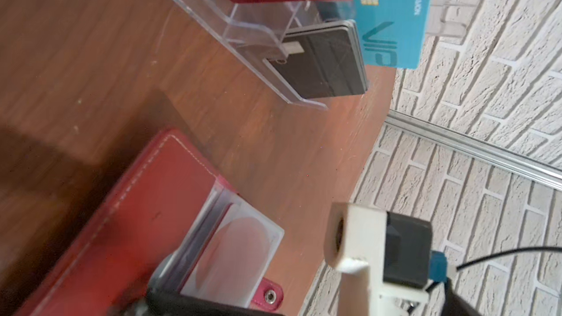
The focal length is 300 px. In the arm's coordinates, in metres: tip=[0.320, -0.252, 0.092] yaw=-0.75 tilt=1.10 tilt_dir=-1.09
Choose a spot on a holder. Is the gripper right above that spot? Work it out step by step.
Holder: at (137, 223)
Going straight down, the gripper lands at: (143, 219)
Gap right in the picture ≈ -0.003 m
Gap up in the picture ≈ 0.000 m
Picture right, in the arm's axes = (cos(yaw), sin(yaw)) = (cos(-0.75), sin(-0.75)) = (0.732, -0.682)
Picture up, in the arm's axes = (-sin(yaw), cos(yaw)) = (0.682, 0.732)
Move = gap right × picture right + gap up × picture up = -0.003 × (0.732, -0.682) + 0.000 × (0.682, 0.732) = (-0.002, 0.002) m
Target = tip + move = (0.320, -0.252) + (-0.002, 0.002) = (0.318, -0.250) m
Distance to move = √((-0.002)² + 0.002²) = 0.003 m
Lined up (within 0.02 m)? 0.003 < 0.02, so yes
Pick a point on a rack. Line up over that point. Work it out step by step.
Rack: at (246, 34)
Going straight down, the gripper lands at: (143, 219)
Gap right in the picture ≈ 0.069 m
Gap up in the picture ≈ 0.043 m
Picture right, in the arm's axes = (cos(yaw), sin(yaw)) = (cos(-0.75), sin(-0.75)) = (0.732, -0.682)
Picture up, in the arm's axes = (-sin(yaw), cos(yaw)) = (0.682, 0.732)
Move = gap right × picture right + gap up × picture up = 0.069 × (0.732, -0.682) + 0.043 × (0.682, 0.732) = (0.080, -0.016) m
Target = tip + move = (0.320, -0.252) + (0.080, -0.016) = (0.400, -0.268) m
Distance to move = √(0.080² + (-0.016)²) = 0.082 m
Lined up before moving (within 0.02 m)? 0.082 ≥ 0.02, so no
